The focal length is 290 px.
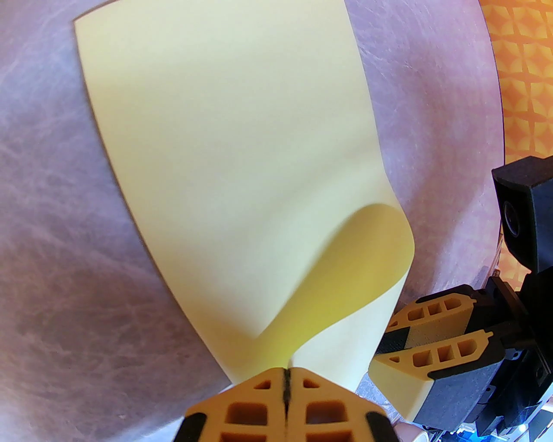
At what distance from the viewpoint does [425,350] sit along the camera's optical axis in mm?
116

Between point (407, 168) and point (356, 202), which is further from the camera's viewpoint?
point (407, 168)

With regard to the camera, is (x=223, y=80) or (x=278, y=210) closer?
(x=223, y=80)

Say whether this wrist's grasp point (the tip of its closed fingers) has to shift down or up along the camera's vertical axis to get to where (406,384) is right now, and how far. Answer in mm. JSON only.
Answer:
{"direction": "down", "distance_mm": 26}

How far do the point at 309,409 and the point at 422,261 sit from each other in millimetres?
138

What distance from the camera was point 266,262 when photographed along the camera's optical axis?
90mm

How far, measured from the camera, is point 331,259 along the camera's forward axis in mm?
104

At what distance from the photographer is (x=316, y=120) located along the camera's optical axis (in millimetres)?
90

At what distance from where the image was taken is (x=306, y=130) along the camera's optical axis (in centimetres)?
8.9

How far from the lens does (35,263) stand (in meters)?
0.048

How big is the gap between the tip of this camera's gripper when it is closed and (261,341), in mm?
9

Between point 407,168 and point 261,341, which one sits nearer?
point 261,341

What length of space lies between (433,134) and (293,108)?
111 mm

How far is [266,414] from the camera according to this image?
0.069m

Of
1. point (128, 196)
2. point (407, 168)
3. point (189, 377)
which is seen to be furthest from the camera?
point (407, 168)

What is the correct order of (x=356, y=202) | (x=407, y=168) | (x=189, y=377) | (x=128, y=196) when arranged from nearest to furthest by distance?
(x=128, y=196) → (x=189, y=377) → (x=356, y=202) → (x=407, y=168)

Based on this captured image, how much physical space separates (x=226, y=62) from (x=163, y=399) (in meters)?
0.103

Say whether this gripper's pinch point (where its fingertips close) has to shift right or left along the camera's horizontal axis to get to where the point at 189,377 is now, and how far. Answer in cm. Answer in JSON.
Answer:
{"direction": "left", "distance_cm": 2.3}

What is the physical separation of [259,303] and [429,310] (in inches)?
4.52

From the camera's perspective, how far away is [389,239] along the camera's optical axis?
4.24 inches

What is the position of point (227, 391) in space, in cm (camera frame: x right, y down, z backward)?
(-1.4, 4.5, -7.2)

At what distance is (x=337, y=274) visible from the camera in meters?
0.104

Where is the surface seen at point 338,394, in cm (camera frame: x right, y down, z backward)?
(1.7, 4.5, -7.0)

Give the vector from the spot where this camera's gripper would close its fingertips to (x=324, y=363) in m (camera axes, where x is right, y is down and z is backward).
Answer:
(0.023, 0.004, -0.008)

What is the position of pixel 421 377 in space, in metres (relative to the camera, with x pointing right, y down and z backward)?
(0.064, 0.065, -0.104)

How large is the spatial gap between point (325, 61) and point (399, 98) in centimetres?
5.2

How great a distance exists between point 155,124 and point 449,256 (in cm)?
23.5
